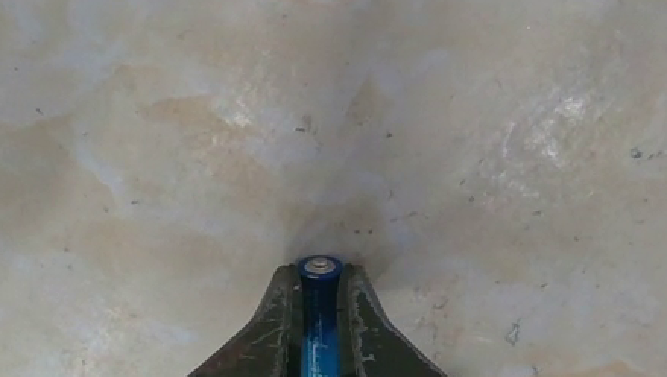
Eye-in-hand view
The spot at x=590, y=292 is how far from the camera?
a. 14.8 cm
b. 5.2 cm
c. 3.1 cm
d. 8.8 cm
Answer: a
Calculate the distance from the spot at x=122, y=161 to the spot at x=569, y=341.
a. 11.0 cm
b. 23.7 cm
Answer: a
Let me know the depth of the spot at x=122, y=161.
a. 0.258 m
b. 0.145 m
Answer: b
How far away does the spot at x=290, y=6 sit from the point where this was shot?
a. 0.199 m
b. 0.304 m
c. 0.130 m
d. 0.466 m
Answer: c
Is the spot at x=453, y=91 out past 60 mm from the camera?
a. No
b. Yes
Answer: b
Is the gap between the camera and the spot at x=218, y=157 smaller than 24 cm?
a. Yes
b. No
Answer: a
